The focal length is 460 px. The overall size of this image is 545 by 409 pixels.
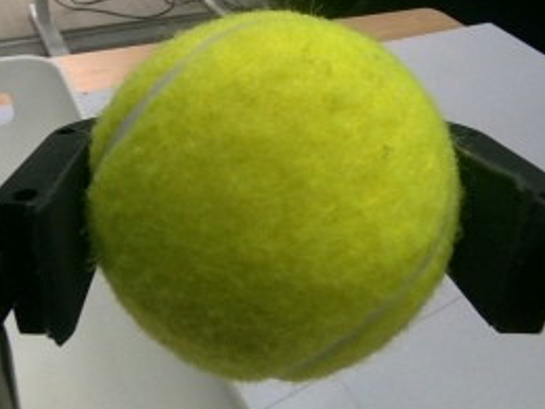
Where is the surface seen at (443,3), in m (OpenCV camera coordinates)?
(0.532, -0.632, 1.449)

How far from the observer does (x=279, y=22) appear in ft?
0.26

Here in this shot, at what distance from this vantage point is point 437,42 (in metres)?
0.60

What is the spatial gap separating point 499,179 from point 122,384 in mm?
207

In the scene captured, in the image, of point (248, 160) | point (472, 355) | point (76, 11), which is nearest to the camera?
point (248, 160)

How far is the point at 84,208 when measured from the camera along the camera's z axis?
0.286 ft

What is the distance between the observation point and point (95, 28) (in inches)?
69.99

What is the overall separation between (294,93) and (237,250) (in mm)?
26

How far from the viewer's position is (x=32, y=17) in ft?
5.67

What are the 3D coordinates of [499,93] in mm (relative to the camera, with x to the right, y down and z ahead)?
(260, -128, 540)

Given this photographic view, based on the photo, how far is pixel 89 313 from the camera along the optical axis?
0.25 metres

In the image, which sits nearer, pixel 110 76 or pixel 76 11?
pixel 110 76

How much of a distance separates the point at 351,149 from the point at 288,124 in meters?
0.01

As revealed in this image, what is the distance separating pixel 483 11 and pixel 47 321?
153.4 centimetres

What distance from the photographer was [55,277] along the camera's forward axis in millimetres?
76

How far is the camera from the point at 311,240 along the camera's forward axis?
71 mm

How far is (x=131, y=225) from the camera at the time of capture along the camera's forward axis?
7.7 centimetres

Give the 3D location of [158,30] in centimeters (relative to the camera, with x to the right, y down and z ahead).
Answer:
(-48.5, -73.8, 186.8)

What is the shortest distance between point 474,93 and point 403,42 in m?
0.11

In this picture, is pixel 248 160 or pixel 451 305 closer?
pixel 248 160

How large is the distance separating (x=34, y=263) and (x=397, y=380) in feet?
0.79

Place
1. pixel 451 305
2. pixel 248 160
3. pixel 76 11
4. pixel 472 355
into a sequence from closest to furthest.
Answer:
pixel 248 160 < pixel 472 355 < pixel 451 305 < pixel 76 11

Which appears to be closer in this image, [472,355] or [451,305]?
[472,355]
